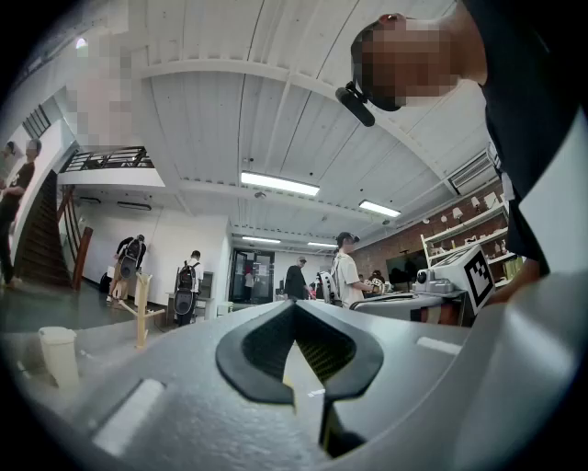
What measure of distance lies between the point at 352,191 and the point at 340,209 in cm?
63.8

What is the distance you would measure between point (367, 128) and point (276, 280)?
16.924 ft

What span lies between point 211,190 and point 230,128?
1323 millimetres

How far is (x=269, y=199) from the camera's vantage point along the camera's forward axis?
2765 millimetres

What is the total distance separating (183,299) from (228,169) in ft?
7.855

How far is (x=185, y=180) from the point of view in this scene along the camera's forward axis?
2280 mm

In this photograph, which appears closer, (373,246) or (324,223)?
(324,223)

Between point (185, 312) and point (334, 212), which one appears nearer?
point (185, 312)

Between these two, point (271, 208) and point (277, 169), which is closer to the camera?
point (277, 169)

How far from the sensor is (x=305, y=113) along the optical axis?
54.19 inches

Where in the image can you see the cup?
(58, 356)

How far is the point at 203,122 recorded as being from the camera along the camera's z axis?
135.7cm

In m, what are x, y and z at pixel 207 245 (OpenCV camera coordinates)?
(-2.225, 0.288, 3.210)

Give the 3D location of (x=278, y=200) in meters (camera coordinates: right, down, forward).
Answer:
(-0.319, -0.705, 2.828)

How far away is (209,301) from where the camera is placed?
2654mm

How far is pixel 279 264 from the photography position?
5.416 meters

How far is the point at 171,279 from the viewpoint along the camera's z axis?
103.03 inches

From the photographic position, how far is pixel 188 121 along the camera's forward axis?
1.288 metres
